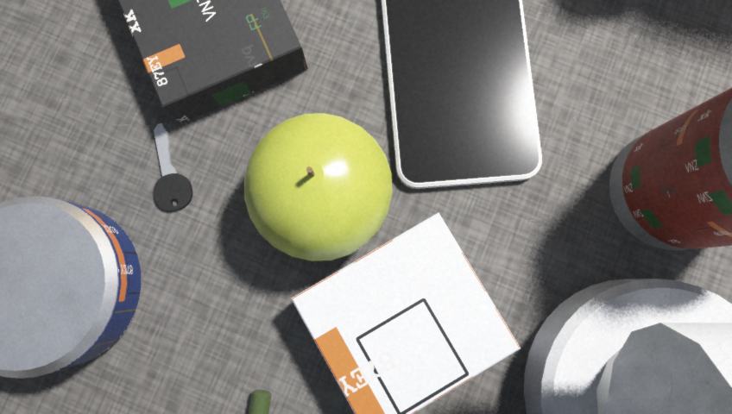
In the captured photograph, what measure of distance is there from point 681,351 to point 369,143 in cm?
14.3

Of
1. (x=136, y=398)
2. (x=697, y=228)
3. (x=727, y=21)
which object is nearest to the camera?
(x=697, y=228)

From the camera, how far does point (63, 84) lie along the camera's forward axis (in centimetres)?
29.7

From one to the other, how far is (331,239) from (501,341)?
9.4cm

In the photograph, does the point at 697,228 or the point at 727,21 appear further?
the point at 727,21

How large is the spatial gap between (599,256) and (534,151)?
0.066 m

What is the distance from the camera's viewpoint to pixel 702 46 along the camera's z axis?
0.979 ft

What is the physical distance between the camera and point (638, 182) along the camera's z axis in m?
0.256

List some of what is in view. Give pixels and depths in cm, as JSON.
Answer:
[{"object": "box", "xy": [405, 323], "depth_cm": 25.0}]

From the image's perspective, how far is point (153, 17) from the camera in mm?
271

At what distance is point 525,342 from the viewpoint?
277 millimetres

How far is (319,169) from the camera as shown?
224 mm

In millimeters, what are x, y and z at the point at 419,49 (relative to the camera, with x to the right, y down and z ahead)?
(29, -86, 290)

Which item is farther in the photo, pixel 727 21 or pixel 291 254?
pixel 727 21

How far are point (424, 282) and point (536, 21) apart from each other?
164mm

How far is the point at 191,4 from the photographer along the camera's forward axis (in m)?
0.272

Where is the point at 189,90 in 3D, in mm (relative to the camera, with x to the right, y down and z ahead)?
(-88, -58, 266)

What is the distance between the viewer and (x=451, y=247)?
10.03 inches
